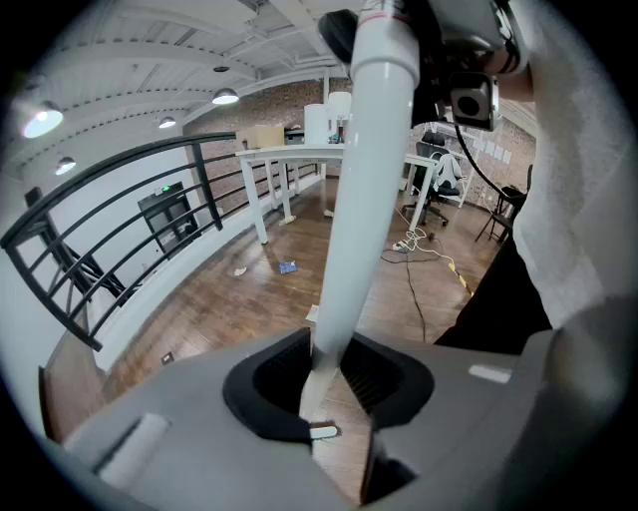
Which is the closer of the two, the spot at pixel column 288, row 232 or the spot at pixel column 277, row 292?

the spot at pixel column 277, row 292

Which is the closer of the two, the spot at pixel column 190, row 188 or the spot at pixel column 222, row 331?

the spot at pixel column 222, row 331

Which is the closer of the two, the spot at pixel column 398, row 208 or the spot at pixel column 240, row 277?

the spot at pixel column 240, row 277

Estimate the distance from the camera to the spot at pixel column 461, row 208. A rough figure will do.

248 cm

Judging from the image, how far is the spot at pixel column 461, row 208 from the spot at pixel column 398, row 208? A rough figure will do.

185 cm

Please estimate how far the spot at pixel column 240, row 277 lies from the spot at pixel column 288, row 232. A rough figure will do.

68 cm

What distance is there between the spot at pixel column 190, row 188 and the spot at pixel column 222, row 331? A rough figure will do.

112 cm

